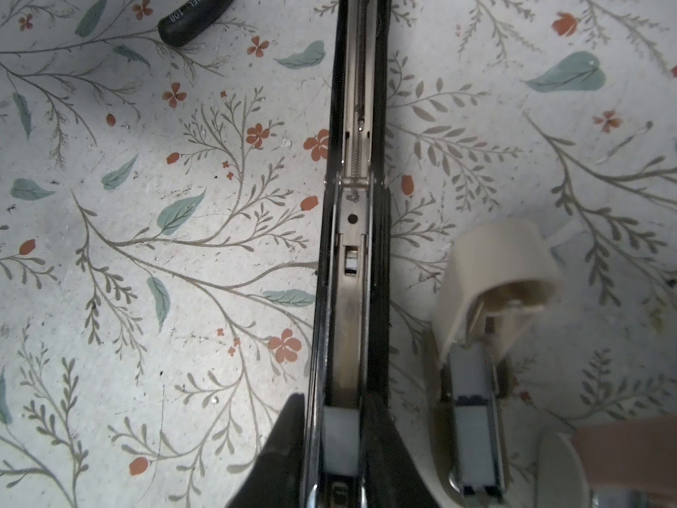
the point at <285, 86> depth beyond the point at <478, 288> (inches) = 3.4
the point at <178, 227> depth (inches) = 6.0
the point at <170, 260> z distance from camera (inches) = 5.9
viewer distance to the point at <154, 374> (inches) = 5.7
